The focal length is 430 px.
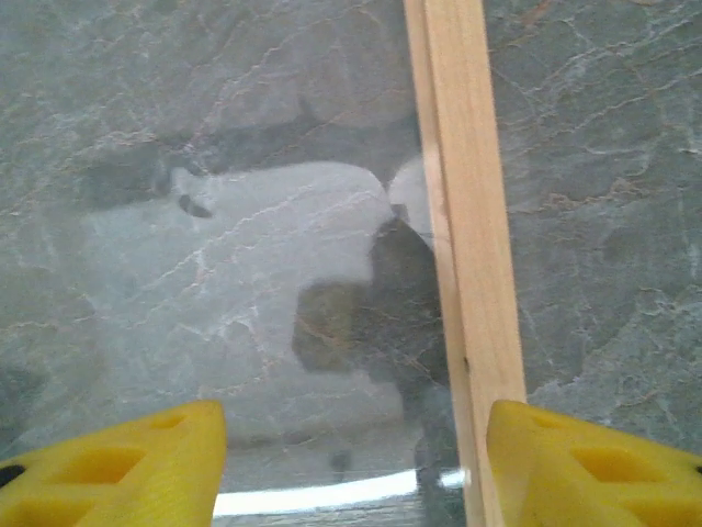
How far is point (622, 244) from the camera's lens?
0.521 feet

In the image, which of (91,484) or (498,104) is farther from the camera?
(498,104)

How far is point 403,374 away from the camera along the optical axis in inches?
6.76

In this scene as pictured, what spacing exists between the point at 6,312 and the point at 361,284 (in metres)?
0.161

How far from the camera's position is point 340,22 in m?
0.164

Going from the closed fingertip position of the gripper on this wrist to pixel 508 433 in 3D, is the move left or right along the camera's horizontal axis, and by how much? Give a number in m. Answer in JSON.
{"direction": "right", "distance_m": 0.029}

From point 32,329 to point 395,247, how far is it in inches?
6.50

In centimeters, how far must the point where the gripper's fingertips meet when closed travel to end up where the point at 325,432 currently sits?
9.2

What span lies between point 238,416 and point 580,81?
188mm

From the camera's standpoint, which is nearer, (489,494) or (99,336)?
(489,494)

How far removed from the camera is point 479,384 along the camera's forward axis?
14.5 cm

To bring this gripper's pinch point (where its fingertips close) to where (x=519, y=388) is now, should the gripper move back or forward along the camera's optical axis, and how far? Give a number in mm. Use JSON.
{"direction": "forward", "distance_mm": 50}

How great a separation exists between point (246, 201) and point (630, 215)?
14.7 cm

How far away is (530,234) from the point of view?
0.532ft

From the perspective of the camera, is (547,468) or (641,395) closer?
(547,468)

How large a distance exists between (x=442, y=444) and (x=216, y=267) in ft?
0.383

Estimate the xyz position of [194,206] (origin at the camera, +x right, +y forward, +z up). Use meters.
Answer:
(-0.066, 0.176, 0.022)

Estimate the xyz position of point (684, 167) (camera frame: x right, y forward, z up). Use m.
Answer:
(0.120, 0.154, 0.034)

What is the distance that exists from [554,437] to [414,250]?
0.101m

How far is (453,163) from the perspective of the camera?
0.461ft

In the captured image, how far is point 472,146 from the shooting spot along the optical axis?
0.458 feet

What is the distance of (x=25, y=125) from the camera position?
0.599ft

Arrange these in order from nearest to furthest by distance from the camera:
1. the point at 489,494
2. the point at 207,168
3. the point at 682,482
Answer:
the point at 682,482, the point at 489,494, the point at 207,168

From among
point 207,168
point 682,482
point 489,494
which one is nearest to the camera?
point 682,482

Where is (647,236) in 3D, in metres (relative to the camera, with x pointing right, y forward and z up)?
(0.108, 0.158, 0.009)

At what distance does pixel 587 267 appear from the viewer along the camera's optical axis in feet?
0.527

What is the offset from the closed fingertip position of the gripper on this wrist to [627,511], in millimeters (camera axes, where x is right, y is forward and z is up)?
(37, -36, 1)
